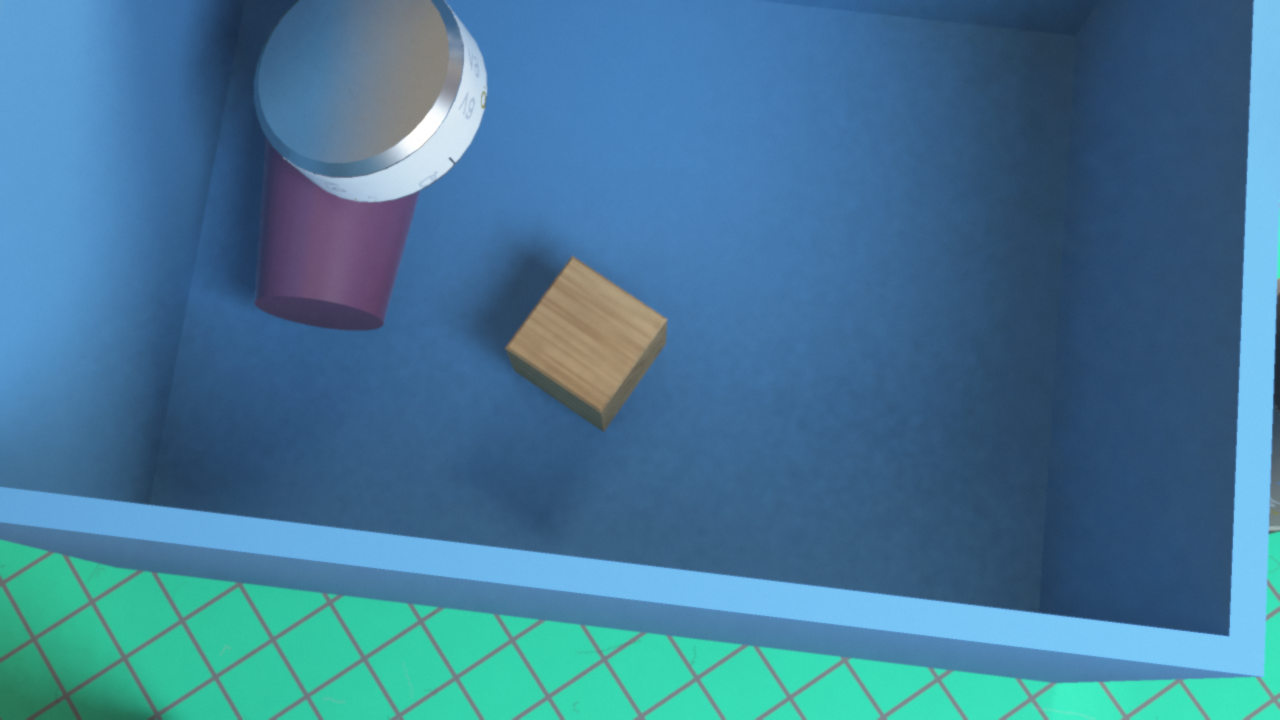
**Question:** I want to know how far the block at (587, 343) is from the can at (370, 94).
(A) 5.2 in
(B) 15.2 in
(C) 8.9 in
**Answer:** (A) 5.2 in

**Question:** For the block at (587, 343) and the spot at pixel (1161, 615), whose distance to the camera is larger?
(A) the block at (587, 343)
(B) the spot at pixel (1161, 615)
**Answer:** (A) the block at (587, 343)

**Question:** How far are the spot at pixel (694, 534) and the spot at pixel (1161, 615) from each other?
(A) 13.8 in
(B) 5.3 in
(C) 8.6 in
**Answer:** (C) 8.6 in

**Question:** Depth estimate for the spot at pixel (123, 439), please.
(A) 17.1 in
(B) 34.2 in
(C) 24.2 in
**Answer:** (C) 24.2 in

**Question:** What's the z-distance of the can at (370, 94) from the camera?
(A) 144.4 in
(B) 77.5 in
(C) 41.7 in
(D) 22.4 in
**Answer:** (D) 22.4 in

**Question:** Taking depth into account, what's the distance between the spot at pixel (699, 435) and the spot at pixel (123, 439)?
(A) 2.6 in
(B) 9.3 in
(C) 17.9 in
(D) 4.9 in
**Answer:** (B) 9.3 in

